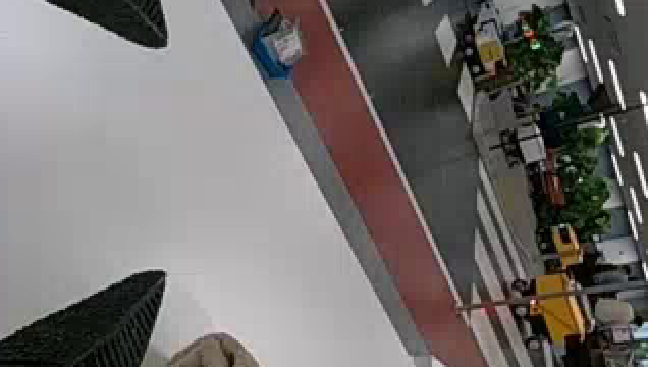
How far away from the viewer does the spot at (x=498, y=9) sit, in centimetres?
about 781.0 cm
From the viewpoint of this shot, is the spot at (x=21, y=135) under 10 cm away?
no
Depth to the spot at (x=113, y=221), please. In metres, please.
about 0.294 m
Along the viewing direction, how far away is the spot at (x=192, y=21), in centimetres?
about 41.2 cm
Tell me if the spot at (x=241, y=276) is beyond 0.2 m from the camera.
yes
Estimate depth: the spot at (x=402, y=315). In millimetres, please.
about 2837 mm
